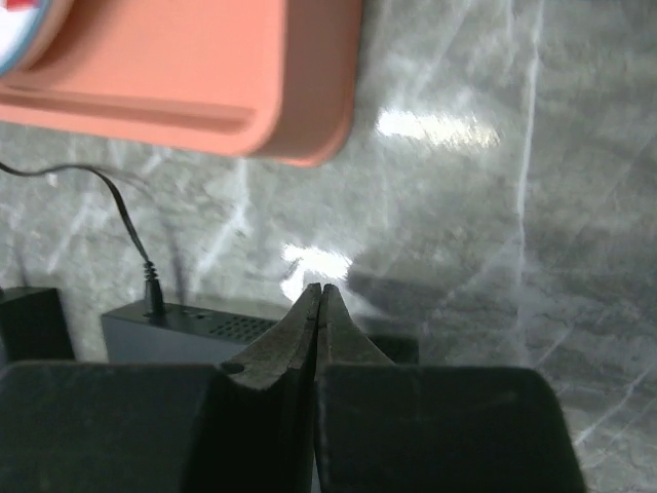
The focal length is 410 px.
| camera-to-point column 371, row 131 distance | 0.142 m. |
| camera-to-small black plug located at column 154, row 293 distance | 0.196 m. |
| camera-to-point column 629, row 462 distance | 0.127 m. |
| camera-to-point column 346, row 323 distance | 0.104 m. |
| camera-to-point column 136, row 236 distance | 0.208 m. |
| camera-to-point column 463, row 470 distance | 0.029 m. |
